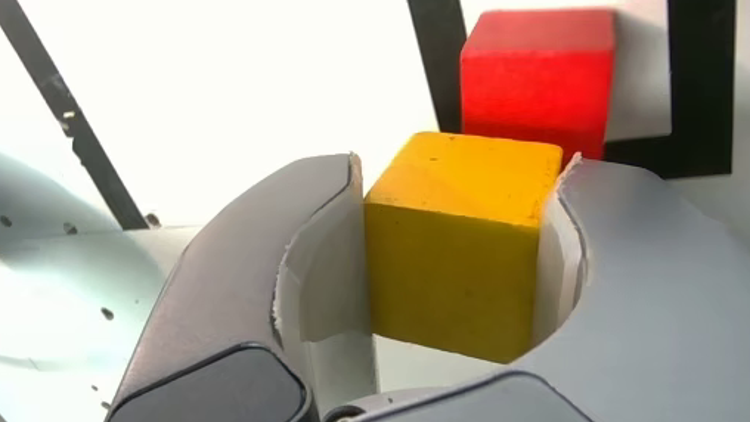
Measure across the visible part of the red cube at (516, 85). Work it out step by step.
Real size: about 3.8 cm
Opposite edges: (461, 85), (610, 85)
Size in pixels = 610 - 461 = 149 px
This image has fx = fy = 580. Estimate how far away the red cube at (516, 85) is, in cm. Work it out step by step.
Depth = focal length * real size / size in pixels = 580 * 3.8 / 149 = 14.8 cm
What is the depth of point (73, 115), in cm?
28.0
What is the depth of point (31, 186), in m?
0.321
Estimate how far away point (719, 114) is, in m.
0.187
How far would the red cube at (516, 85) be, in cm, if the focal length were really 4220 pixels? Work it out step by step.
Depth = focal length * real size / size in pixels = 4220 * 3.8 / 149 = 107.6 cm
